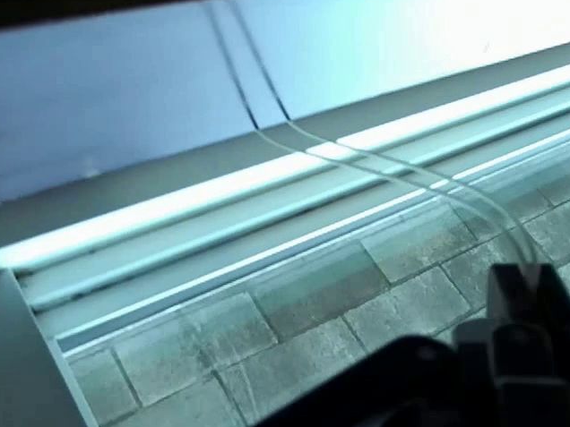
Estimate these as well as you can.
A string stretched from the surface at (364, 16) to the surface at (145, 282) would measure 17.6 centimeters.
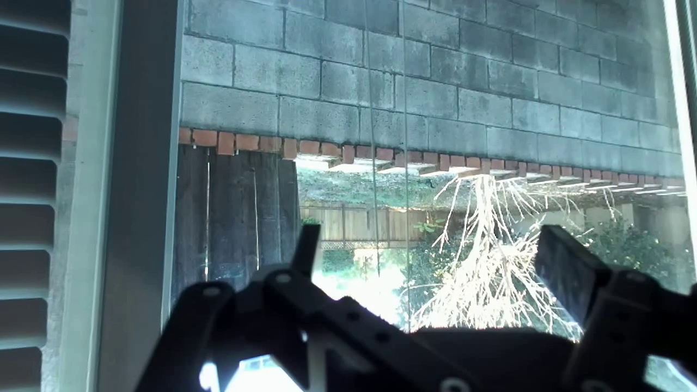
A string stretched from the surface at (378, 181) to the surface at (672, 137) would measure 241.9 centimeters.
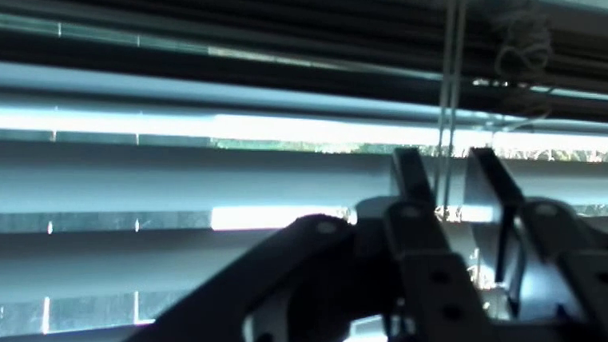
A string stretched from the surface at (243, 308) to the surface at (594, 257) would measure 6.1 centimeters.
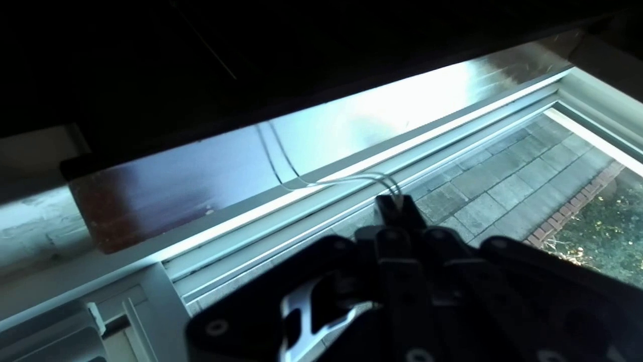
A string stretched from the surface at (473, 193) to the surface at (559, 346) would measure 263.6 centimeters.
